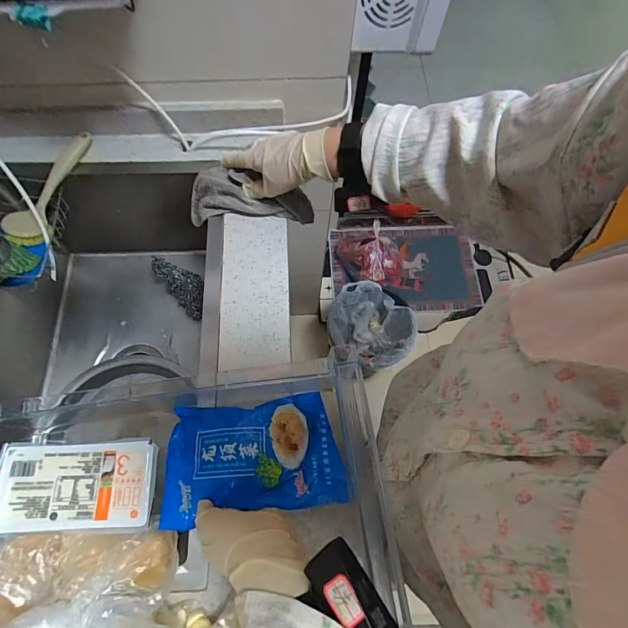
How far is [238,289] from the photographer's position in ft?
1.689

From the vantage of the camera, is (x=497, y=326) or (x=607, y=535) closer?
(x=607, y=535)

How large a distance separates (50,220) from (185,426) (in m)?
0.480

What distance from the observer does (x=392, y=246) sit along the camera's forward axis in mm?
1452

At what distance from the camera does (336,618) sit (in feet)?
0.747

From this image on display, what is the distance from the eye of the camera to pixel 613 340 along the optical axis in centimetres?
15.4

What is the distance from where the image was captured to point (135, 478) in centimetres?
36.8

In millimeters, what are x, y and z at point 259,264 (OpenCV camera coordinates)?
(-81, -71, 533)

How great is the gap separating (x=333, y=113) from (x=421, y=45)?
162 millimetres

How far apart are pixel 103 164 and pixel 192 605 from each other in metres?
0.655

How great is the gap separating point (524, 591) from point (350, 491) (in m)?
0.214

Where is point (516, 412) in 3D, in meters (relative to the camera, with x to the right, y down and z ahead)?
(0.112, 0.056, 0.200)

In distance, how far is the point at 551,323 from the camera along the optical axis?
0.616ft

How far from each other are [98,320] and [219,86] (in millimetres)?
501

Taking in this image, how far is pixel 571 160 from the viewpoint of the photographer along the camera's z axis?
23.9 cm

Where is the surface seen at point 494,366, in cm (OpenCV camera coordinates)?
(10.8, 3.2, 21.6)

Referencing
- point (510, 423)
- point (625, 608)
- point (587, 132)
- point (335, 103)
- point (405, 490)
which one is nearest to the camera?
point (625, 608)

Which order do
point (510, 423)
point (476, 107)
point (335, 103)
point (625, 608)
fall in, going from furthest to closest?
1. point (335, 103)
2. point (476, 107)
3. point (510, 423)
4. point (625, 608)

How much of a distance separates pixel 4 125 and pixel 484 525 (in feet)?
2.817

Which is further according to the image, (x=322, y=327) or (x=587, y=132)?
(x=322, y=327)

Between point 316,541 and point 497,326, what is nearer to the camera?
point 497,326

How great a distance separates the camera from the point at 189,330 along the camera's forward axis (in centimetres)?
72.2

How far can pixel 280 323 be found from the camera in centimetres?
49.6
